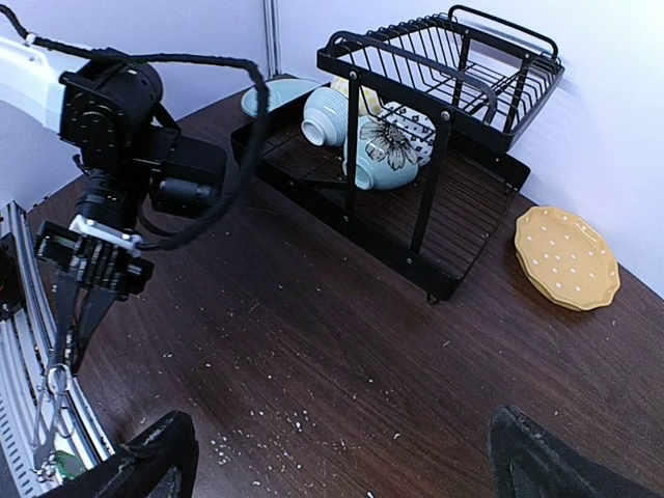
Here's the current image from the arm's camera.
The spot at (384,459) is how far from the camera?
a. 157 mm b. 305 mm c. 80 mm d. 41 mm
b

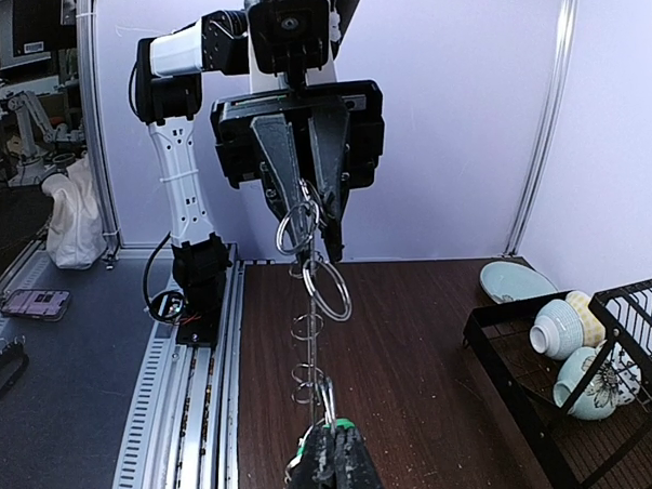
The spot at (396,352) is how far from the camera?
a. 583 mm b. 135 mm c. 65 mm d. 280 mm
a

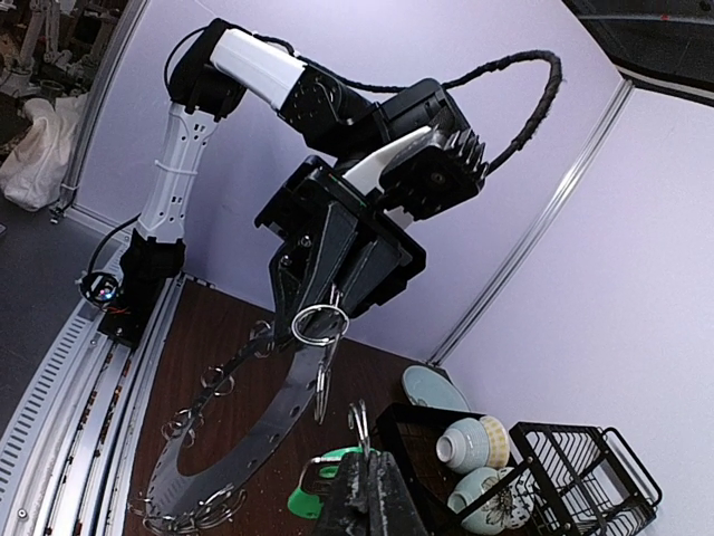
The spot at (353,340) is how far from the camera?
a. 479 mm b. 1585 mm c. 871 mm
c

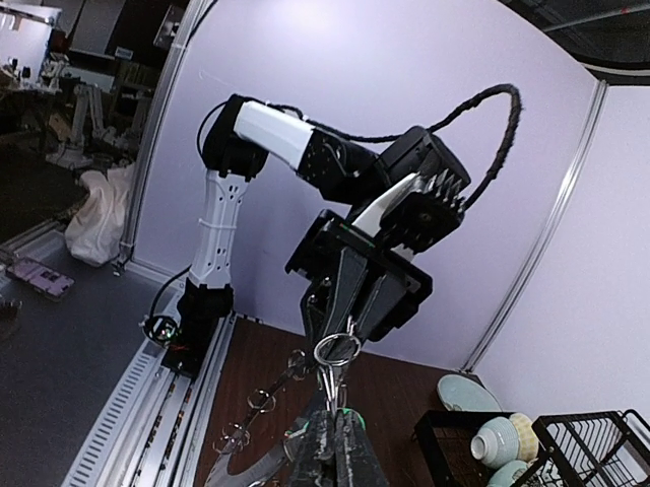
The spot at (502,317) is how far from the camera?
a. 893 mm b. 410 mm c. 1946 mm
a

